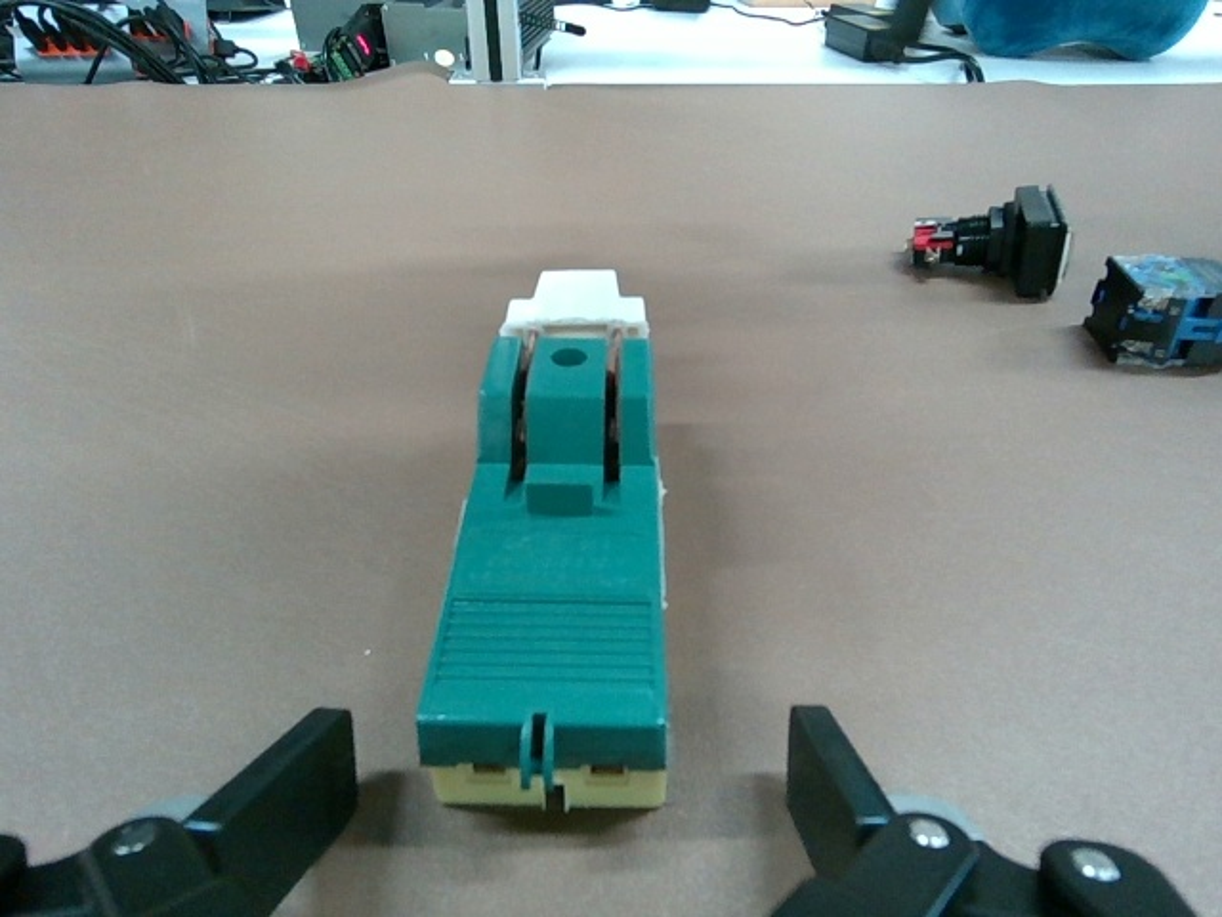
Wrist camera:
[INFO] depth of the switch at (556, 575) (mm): 146
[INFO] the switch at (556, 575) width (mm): 43
